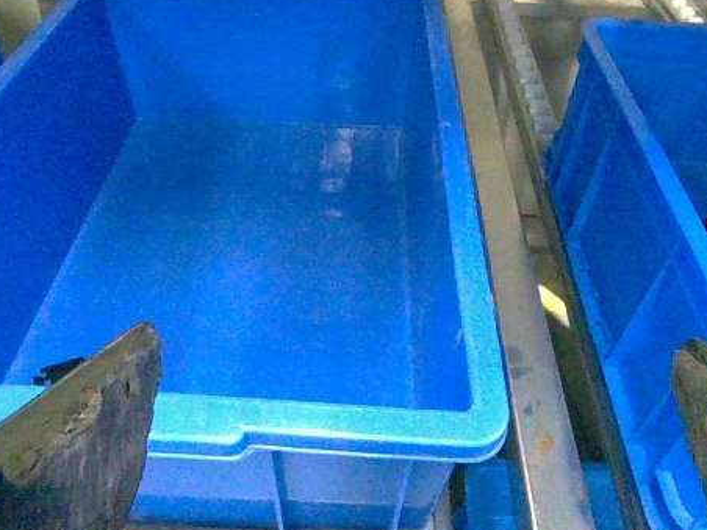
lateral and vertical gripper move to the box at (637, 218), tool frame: Right 19.5 cm, down 15.8 cm.
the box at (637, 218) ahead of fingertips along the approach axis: 30.8 cm.
